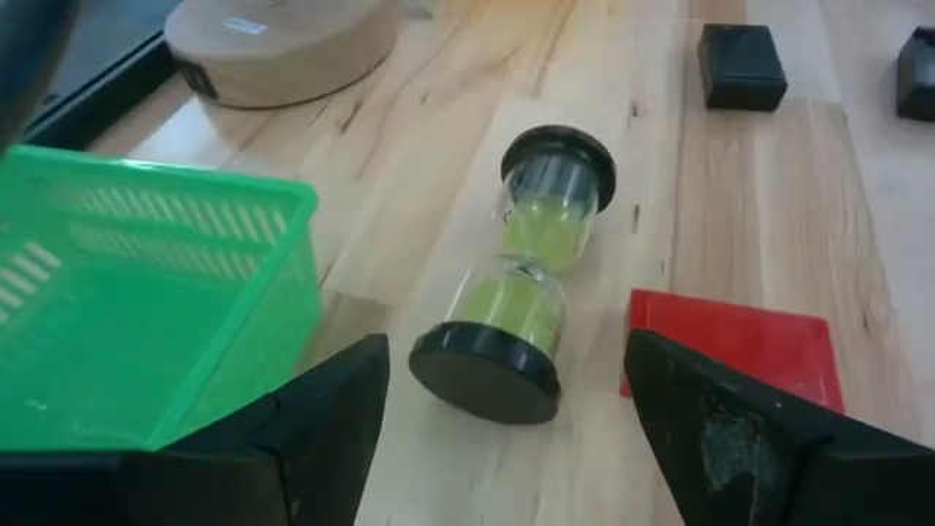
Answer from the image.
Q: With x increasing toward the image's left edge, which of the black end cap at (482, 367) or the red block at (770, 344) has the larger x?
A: The black end cap.
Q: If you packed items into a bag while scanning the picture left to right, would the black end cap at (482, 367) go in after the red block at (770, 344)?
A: No.
